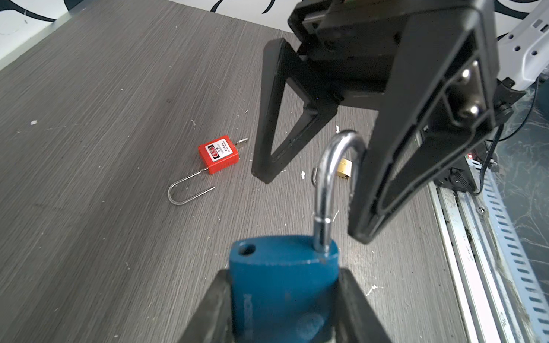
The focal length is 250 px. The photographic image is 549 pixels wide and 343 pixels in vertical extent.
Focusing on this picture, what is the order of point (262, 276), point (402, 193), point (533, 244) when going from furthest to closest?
point (533, 244) > point (402, 193) > point (262, 276)

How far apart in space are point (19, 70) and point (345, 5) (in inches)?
21.02

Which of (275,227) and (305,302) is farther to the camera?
(275,227)

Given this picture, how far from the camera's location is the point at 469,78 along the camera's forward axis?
0.091 metres

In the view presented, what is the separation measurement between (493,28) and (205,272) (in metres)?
0.306

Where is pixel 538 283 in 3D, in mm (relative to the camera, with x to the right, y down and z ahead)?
(363, 143, 351)

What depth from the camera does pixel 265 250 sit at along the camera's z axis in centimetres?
9.0

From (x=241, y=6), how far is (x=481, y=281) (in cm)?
70.8

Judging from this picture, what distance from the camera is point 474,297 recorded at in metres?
0.331

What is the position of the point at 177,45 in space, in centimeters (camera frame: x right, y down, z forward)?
(-19.8, -24.3, 49.4)

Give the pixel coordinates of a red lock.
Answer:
(218, 158)

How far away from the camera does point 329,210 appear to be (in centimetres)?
8.7

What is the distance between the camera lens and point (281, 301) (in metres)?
0.087

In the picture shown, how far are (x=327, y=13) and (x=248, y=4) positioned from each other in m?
0.598

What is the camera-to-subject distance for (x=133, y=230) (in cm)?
30.7

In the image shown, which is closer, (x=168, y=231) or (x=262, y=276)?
(x=262, y=276)

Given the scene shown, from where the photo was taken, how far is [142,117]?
39.1 cm

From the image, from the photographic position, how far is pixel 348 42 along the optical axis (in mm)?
116
